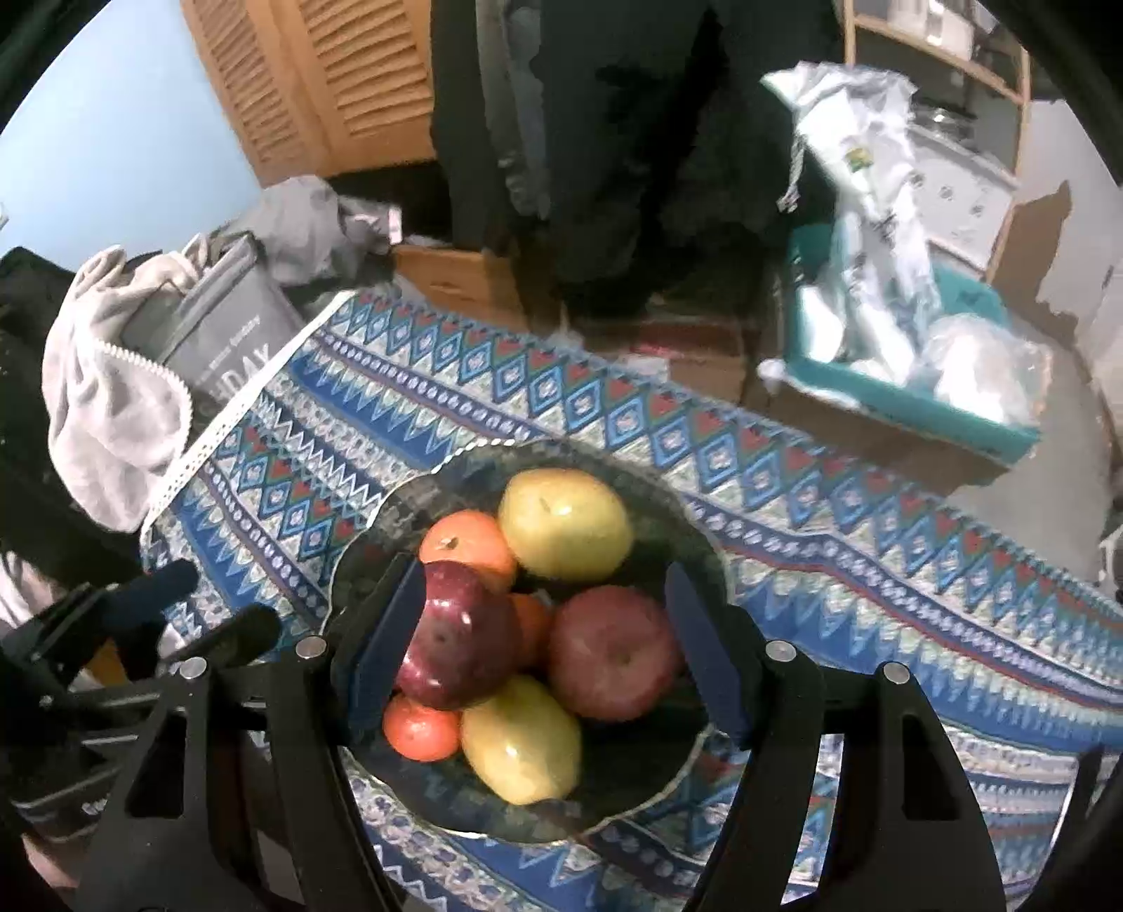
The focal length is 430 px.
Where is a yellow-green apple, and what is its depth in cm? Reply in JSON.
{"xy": [566, 523], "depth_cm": 22.5}
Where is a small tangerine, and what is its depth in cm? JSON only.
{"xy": [422, 730], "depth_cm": 19.0}
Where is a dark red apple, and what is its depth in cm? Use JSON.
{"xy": [457, 646], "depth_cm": 16.8}
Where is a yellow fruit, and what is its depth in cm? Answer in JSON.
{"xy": [523, 748], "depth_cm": 17.1}
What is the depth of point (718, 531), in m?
0.26
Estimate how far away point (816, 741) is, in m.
0.04
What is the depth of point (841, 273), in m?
0.35
